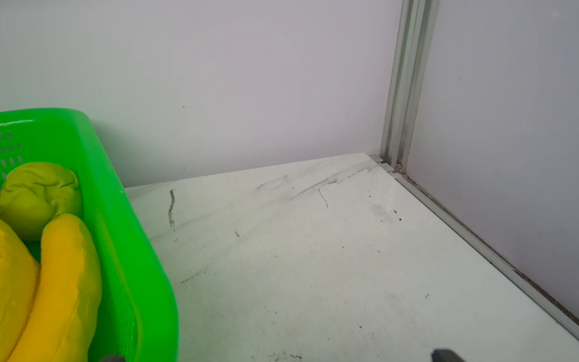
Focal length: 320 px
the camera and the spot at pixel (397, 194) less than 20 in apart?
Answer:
yes
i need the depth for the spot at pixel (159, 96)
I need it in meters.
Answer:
0.371 m
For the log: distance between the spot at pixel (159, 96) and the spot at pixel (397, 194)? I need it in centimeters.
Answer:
30.4 cm
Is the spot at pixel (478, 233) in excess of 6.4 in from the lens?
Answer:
yes
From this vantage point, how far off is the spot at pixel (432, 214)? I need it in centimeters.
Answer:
35.4 cm
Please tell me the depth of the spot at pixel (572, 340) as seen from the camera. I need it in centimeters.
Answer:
23.7 cm
